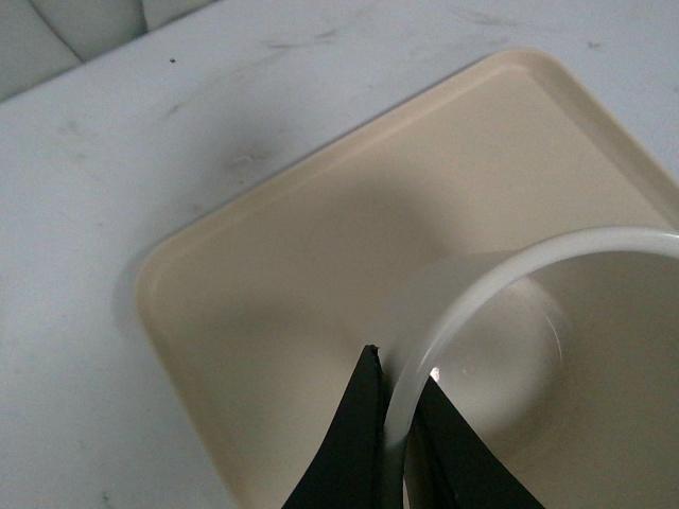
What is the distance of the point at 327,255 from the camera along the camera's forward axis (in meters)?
0.238

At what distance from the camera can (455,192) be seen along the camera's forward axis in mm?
250

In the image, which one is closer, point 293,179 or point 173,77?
point 293,179

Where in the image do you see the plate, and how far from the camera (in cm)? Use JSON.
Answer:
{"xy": [319, 244], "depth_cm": 23.9}

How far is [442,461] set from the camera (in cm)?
6.5

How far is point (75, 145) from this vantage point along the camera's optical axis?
0.257m

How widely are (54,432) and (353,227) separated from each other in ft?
0.618

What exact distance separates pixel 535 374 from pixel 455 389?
2.9 cm

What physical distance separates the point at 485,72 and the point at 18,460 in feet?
1.121

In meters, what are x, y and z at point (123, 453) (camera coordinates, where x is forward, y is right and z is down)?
(0.210, -0.108, 0.097)

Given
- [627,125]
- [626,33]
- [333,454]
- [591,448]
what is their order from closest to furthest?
[333,454], [591,448], [627,125], [626,33]

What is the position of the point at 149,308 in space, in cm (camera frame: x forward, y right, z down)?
(22.7, -10.3, 2.5)

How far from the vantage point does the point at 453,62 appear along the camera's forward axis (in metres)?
0.279

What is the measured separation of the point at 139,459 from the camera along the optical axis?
209mm

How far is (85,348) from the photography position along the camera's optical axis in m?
0.224

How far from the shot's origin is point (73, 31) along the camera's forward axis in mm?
251

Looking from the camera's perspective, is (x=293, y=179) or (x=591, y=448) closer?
(x=591, y=448)

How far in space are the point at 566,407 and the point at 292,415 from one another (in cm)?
12.6
